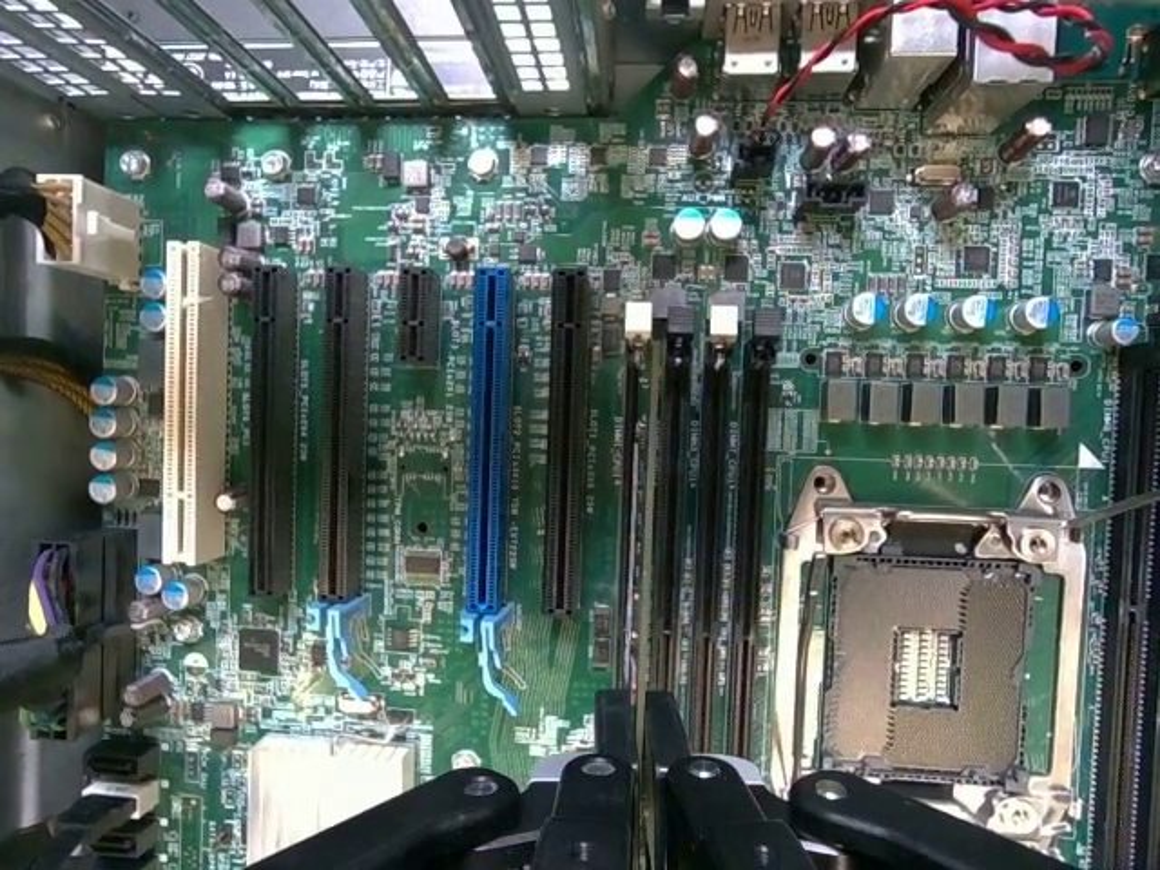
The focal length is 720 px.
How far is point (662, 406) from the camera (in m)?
0.189
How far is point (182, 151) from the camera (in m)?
0.200
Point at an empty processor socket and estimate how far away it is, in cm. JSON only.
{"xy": [927, 662], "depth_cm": 18.5}
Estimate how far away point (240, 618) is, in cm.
20.4
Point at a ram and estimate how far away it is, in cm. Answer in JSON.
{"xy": [638, 546], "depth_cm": 19.1}
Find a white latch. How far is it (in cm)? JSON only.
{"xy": [638, 323], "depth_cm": 17.3}
